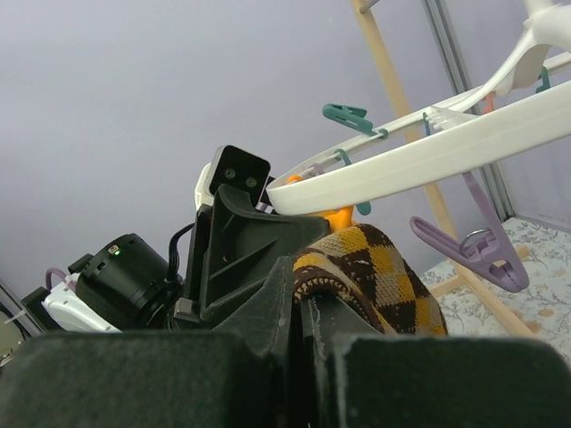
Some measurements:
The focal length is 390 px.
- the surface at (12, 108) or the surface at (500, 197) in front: the surface at (12, 108)
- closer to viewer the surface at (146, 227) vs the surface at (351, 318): the surface at (351, 318)
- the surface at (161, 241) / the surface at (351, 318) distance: 74 cm
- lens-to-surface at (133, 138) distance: 73 cm
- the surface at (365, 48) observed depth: 79 cm
